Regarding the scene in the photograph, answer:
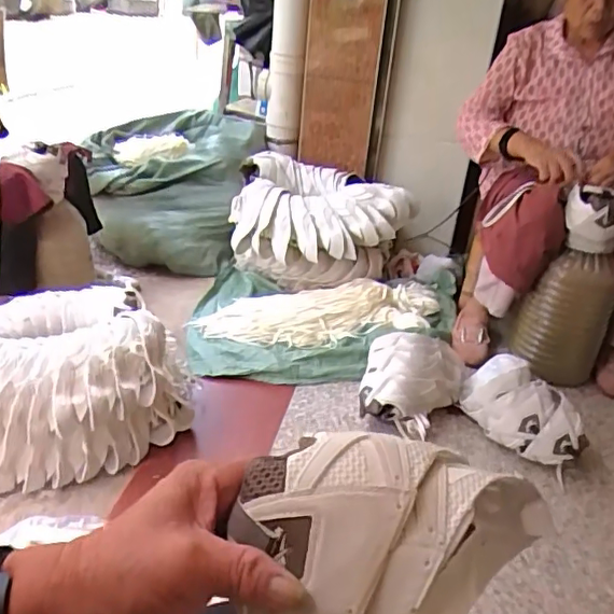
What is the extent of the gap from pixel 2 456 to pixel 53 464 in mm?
84

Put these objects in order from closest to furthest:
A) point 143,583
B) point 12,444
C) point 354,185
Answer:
1. point 143,583
2. point 12,444
3. point 354,185

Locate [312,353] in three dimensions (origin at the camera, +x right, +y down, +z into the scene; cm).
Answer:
(1.4, 11.1, 144.0)

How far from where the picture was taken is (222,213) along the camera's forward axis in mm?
1808

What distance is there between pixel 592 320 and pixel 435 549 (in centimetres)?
118.2

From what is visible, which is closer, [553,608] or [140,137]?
[553,608]

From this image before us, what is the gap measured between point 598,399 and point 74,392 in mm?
1114

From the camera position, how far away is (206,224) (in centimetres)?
184.6

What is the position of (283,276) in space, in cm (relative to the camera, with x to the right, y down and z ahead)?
(-6.4, -8.5, 167.8)

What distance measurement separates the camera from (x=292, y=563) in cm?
27.6

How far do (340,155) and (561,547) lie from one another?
121.1 cm

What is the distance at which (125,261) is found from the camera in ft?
6.814

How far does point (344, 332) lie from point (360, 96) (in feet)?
2.414

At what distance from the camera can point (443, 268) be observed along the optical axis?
5.576 feet

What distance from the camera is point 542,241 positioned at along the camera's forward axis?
4.134 ft

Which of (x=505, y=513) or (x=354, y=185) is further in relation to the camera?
(x=354, y=185)

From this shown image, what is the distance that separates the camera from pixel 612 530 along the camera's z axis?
41.32 inches

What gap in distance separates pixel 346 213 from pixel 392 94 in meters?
0.385

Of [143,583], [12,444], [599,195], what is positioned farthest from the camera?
[599,195]

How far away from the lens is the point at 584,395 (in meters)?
1.389

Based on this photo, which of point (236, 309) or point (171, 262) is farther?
point (171, 262)

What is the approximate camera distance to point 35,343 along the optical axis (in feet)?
3.511

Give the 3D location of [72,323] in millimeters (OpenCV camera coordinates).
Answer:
(-455, 32, 1176)
